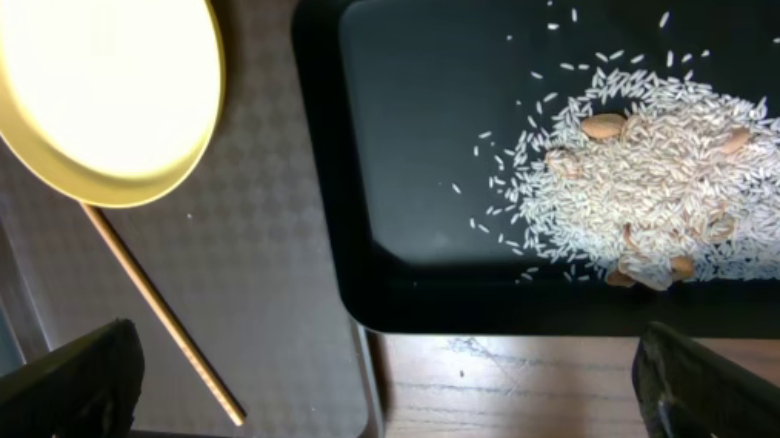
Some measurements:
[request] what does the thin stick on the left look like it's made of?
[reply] wood or bamboo
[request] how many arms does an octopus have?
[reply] an octopus has eight arms.
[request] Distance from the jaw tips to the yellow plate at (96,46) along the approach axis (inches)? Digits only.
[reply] 9.7
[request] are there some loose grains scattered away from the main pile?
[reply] yes, a few grains are scattered around the pile.
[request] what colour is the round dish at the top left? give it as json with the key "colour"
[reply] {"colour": "yellow"}
